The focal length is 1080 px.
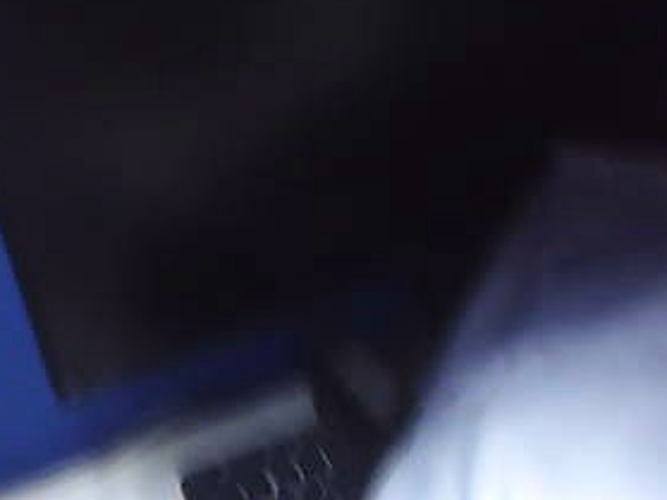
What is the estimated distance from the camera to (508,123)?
67.4cm

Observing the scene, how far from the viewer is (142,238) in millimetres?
616

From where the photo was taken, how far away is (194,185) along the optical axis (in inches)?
24.13

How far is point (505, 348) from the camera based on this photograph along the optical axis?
22.66 inches

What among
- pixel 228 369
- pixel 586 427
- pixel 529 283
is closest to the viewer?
pixel 586 427

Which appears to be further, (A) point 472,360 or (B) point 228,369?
(B) point 228,369

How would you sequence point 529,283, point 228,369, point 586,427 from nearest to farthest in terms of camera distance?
point 586,427, point 529,283, point 228,369

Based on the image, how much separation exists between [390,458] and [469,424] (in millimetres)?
53

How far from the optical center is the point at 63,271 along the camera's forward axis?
0.608 meters

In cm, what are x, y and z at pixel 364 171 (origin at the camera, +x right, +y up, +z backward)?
(1.9, 4.8, -65.1)

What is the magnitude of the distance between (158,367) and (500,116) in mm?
260

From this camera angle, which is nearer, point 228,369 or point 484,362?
point 484,362

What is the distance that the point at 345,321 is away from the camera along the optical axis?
0.735 meters

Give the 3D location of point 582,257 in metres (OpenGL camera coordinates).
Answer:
(0.140, -0.004, -0.612)

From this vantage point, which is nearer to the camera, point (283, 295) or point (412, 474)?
point (412, 474)

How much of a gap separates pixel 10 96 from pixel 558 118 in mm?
337

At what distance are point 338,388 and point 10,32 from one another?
300mm

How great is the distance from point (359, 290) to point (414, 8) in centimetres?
18.5

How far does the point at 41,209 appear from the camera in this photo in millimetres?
585

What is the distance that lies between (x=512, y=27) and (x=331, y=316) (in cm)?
22.8

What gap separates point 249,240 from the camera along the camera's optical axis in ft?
2.111

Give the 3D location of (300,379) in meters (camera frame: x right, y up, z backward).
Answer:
(-0.026, -0.100, -0.857)

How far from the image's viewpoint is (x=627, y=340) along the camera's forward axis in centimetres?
53.8
